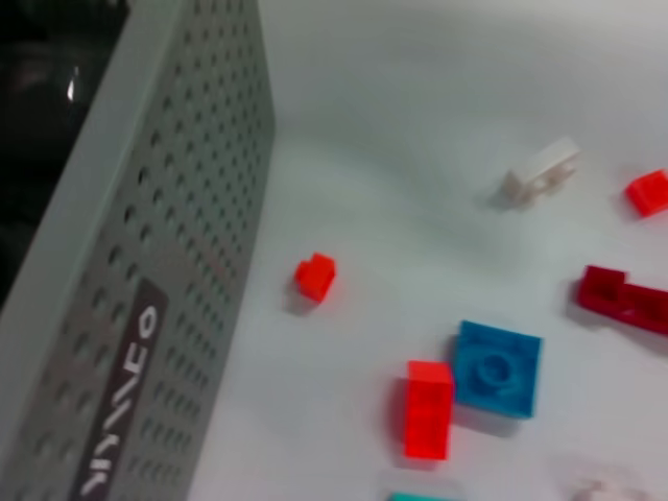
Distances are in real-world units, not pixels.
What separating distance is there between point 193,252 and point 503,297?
0.141 metres

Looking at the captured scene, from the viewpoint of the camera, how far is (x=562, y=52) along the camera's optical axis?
319mm

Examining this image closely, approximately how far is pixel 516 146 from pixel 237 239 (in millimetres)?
143

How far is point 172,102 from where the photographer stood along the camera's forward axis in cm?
15.5

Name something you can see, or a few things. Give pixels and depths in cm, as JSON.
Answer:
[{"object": "bin wall", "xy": [158, 262], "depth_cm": 16.2}]

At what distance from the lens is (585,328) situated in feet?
0.862

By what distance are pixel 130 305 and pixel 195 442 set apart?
0.330 ft

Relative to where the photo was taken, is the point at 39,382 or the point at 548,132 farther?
the point at 548,132

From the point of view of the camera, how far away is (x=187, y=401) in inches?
8.23

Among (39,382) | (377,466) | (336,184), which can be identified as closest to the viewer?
(39,382)

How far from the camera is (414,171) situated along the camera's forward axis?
0.297 meters

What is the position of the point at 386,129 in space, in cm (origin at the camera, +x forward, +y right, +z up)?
(30.6, 2.9, 6.0)

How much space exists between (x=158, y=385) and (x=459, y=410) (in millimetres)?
126

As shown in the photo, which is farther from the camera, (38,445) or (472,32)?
(472,32)

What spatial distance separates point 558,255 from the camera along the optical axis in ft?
0.906

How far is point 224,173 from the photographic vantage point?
0.211 meters

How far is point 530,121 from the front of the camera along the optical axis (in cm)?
30.4

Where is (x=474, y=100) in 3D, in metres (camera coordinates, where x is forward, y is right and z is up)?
(0.311, 0.072, 0.075)
